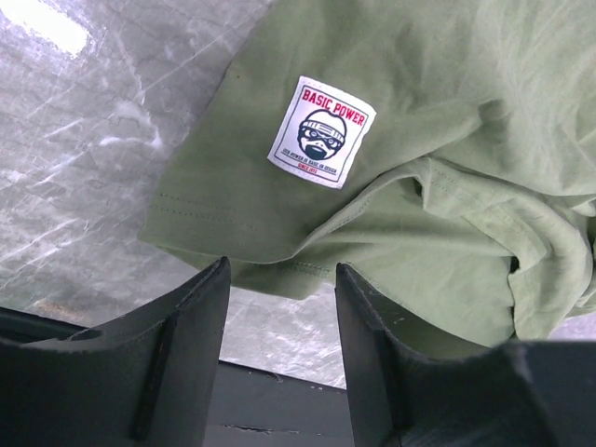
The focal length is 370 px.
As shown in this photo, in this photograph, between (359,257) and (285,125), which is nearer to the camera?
(285,125)

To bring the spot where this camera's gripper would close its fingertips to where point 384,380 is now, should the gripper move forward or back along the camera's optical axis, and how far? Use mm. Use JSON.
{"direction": "back", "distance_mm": 80}

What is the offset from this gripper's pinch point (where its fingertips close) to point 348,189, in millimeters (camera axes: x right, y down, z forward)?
(32, -36, 37)

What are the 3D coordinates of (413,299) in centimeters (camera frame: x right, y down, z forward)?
(9.4, 5.9, 29.0)

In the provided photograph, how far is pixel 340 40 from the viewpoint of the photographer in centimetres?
15.4

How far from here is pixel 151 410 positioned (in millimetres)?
72

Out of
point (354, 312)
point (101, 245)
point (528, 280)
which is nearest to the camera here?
point (354, 312)

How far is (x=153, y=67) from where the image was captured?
5.51 inches

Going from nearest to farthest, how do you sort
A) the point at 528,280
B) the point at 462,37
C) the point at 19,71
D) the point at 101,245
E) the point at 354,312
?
the point at 354,312 < the point at 19,71 < the point at 462,37 < the point at 101,245 < the point at 528,280

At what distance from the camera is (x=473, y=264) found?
0.286m

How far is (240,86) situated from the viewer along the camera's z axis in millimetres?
154

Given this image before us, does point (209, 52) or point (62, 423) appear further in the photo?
point (209, 52)

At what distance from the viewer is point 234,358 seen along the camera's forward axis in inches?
10.52

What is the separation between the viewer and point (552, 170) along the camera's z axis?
0.202 metres

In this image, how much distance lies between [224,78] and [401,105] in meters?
0.080

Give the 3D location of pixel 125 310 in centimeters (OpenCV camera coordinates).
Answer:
(-9.8, 4.9, 20.8)

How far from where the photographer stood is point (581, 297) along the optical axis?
0.335 meters

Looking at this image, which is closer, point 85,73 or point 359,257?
point 85,73

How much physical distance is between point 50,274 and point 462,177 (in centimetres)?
22.3

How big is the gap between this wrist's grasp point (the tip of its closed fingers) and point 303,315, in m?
0.122

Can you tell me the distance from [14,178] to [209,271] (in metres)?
0.095

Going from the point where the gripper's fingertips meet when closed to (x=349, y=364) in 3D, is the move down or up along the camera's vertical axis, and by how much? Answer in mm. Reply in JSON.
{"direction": "down", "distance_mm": 25}

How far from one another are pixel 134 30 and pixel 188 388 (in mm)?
123

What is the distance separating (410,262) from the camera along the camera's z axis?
0.262 metres

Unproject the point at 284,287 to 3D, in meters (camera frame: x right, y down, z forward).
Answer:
(-0.007, 0.035, 0.208)

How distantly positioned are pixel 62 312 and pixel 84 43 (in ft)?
0.458
